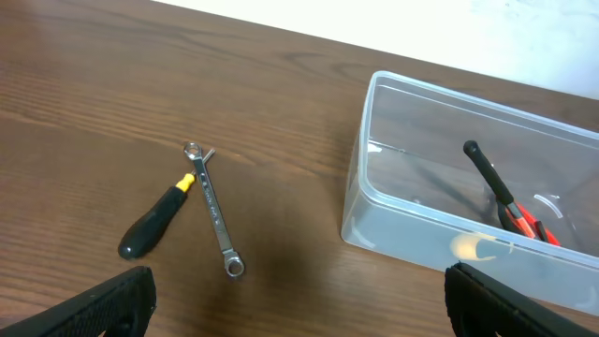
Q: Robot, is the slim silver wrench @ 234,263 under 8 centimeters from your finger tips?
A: No.
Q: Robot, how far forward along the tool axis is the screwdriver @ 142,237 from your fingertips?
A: Around 140 millimeters.
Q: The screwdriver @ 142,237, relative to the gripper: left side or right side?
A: Left.
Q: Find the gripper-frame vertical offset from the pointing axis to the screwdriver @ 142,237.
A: 98 millimeters down.
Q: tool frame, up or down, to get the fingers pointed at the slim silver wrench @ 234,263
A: Down.
